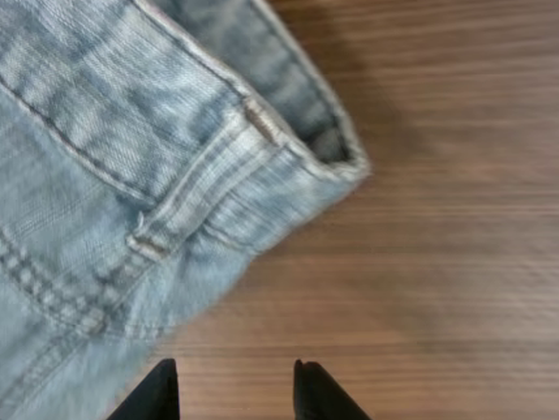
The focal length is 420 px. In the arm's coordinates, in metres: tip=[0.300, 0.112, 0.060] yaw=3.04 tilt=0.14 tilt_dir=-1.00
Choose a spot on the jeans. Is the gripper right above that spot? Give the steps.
Jeans: pixel (95, 138)
Going straight down, the gripper lands at: (263, 260)
Gap right in the image ≈ -0.060 m
Gap up in the image ≈ 0.044 m
Image right, in the arm's axes = (cos(yaw), sin(yaw)) = (cos(3.04), sin(3.04)) = (-0.995, 0.101)
Image up, in the arm's axes = (-sin(yaw), cos(yaw)) = (-0.101, -0.995)
Move = gap right × image right + gap up × image up = -0.060 × (-0.995, 0.101) + 0.044 × (-0.101, -0.995) = (0.055, -0.050) m
Target = tip + move = (0.300, 0.112) + (0.055, -0.050) = (0.355, 0.062) m
Length of the move = √(0.055² + (-0.050)²) = 0.074 m
Lined up (within 0.02 m)? 0.074 ≥ 0.02, so no
